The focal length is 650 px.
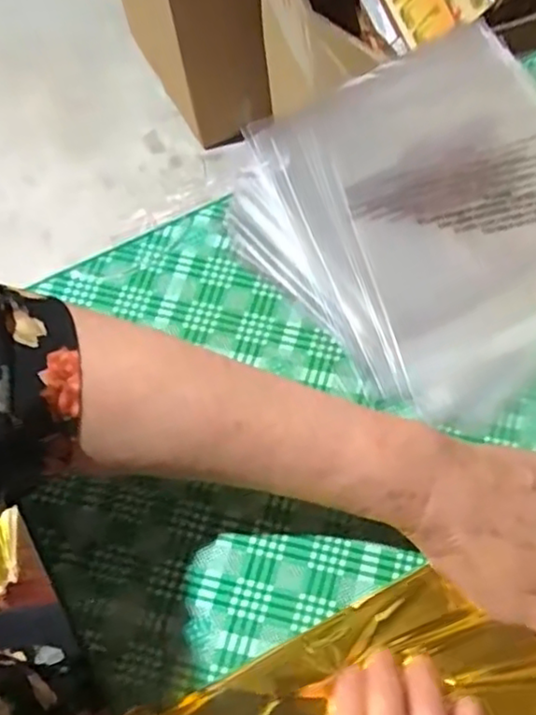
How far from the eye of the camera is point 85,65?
165.4 centimetres

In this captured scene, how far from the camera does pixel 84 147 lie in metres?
1.558

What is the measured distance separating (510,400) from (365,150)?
196 millimetres

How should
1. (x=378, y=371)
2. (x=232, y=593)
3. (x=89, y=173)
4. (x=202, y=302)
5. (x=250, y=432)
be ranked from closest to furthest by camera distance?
(x=250, y=432), (x=232, y=593), (x=378, y=371), (x=202, y=302), (x=89, y=173)

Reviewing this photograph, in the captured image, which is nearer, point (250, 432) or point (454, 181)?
point (250, 432)

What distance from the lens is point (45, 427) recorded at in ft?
0.919

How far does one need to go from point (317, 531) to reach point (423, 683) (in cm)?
9.7

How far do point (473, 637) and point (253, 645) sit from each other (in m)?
0.117

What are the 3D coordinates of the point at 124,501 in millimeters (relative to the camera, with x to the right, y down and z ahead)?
(-81, 82, 368)

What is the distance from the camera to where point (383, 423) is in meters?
0.312

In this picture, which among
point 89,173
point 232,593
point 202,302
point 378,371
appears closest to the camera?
point 232,593

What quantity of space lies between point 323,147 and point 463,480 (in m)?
0.253

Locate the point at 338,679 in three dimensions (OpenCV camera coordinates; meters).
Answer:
(0.035, 0.163, 0.307)

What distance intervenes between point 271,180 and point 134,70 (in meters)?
1.277

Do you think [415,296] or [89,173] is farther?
[89,173]

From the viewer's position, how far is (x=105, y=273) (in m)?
0.440

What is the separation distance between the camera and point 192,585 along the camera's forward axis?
13.44 inches

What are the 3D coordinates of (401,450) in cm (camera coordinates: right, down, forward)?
(6.5, 4.5, 30.7)

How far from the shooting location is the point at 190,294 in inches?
16.89

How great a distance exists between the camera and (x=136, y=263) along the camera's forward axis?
44.2 cm

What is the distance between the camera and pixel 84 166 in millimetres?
1515

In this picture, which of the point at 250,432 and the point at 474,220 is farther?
the point at 474,220

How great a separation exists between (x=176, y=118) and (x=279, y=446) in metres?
1.339
